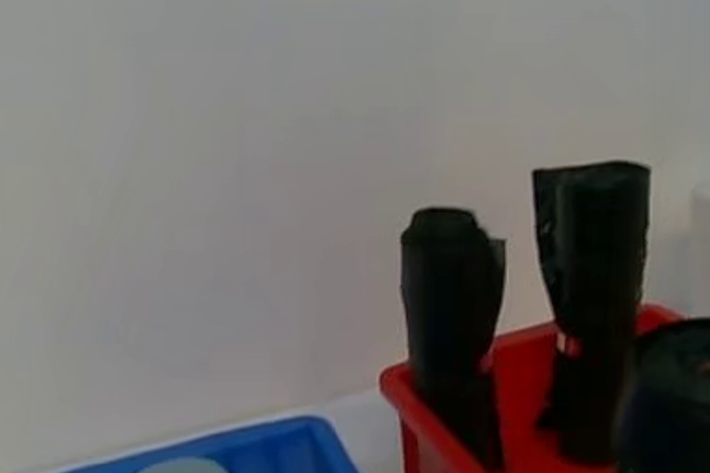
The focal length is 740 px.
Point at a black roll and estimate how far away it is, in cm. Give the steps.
Pixel: (453, 267)
Edges: (409, 338), (492, 338)
Size in the image = 492 - 409 = 83 px
Actual size: about 3.9 cm
Distance from the camera = focal length * actual size / size in the image = 740 * 3.9 / 83 = 34.8 cm
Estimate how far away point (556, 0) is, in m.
0.441
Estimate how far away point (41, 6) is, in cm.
37.0
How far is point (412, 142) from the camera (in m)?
0.453
